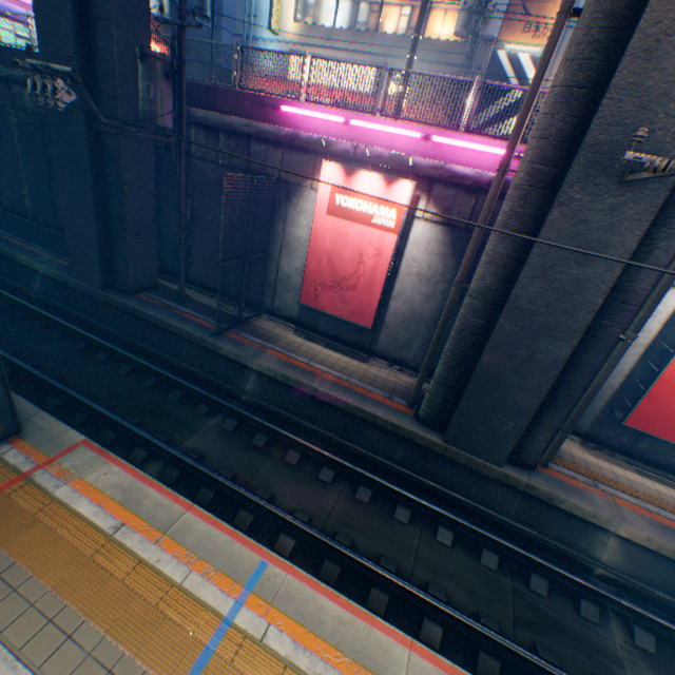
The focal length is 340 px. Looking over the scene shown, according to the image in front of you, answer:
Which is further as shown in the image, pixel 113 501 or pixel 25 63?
pixel 25 63

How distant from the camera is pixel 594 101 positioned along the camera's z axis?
575cm

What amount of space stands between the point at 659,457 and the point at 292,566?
10.5 metres

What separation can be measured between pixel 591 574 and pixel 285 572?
7.50 m

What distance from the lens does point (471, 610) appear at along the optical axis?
21.4 ft

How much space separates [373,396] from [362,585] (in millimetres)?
4641

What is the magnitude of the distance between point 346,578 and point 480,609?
8.77 feet

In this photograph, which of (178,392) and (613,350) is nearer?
(613,350)

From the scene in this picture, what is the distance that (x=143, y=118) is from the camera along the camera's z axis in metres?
9.02

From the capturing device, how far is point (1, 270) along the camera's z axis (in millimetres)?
13797

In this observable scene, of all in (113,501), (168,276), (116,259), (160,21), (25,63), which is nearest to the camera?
(113,501)

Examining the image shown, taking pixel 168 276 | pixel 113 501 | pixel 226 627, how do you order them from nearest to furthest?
pixel 226 627 < pixel 113 501 < pixel 168 276

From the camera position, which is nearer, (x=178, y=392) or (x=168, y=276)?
(x=178, y=392)

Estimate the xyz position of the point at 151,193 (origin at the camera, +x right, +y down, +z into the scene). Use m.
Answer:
(-6.40, -4.95, 11.61)

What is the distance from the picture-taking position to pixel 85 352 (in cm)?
1082

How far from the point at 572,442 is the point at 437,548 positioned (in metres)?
5.56

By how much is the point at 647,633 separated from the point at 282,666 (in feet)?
24.3

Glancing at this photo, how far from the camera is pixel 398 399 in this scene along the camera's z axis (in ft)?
32.9

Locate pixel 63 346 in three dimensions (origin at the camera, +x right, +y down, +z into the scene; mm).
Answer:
(-8813, 289, 10867)

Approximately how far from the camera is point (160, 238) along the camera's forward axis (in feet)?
45.2

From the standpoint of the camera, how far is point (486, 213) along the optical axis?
24.2ft

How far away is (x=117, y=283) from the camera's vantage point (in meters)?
12.2

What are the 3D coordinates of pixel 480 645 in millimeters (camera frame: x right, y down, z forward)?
(2513, 5424, 5934)
